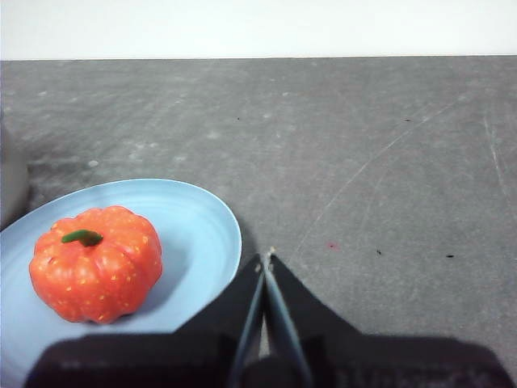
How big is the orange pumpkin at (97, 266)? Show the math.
Physical size ~ 7.6 cm
Endpoints: (79, 214), (116, 319)
Size in pixels = sqrt((116 - 79)**2 + (319 - 214)**2) = 111 px
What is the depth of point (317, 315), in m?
0.09
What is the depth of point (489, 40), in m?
0.66
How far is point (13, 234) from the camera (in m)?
0.30
